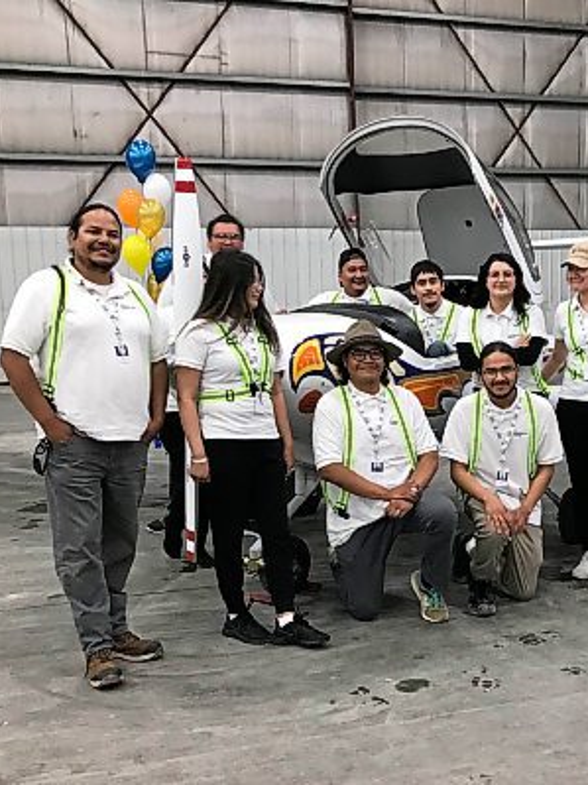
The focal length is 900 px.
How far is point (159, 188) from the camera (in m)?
6.445
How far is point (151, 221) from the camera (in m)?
6.242
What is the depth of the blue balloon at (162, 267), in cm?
552.0
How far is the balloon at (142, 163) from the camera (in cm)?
694.1
